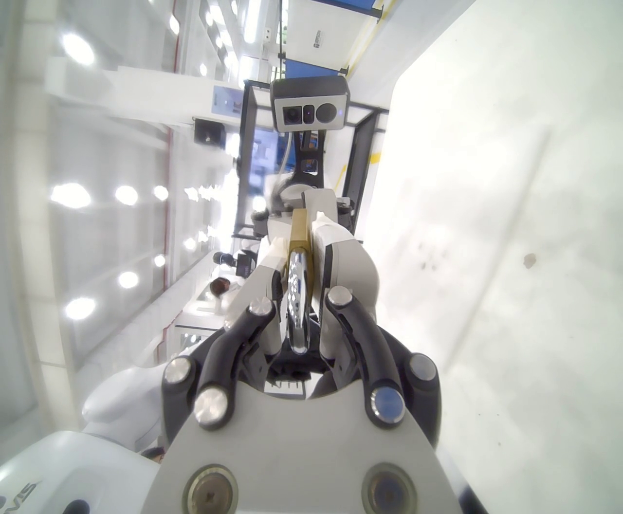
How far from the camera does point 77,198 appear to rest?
2.976 m

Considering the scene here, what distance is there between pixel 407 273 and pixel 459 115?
25.1 centimetres

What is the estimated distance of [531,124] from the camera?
0.719 feet

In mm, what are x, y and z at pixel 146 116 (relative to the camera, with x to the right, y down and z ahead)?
(-2562, -2035, 3458)

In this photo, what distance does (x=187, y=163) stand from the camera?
202.26 inches

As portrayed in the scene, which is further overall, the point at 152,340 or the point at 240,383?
the point at 152,340

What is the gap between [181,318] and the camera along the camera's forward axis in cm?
531.4

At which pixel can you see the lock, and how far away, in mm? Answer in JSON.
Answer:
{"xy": [300, 237], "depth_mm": 117}

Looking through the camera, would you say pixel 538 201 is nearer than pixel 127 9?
Yes

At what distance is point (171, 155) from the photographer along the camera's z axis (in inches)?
185.49

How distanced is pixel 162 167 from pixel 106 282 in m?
2.457

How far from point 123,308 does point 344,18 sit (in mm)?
5922

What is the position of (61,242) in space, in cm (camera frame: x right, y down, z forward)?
(-326.4, -6.4, 282.2)

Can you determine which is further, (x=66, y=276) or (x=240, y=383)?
(x=66, y=276)

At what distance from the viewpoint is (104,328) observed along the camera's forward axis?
12.046ft

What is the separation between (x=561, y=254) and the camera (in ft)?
0.604

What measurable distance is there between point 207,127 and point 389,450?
192.52 inches

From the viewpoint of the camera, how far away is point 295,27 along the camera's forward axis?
350.8cm
